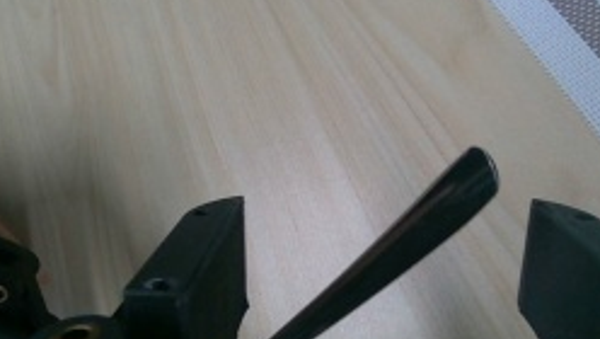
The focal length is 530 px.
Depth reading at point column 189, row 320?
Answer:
70 millimeters.
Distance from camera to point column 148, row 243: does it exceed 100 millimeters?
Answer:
Yes.
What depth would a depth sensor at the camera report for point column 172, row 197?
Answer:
221 millimeters.
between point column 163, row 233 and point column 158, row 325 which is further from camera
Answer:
Point column 163, row 233.
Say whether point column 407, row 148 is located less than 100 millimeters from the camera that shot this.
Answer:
No.
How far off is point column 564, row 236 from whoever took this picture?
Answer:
83 millimeters.
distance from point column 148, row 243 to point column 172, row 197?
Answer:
21 millimeters.
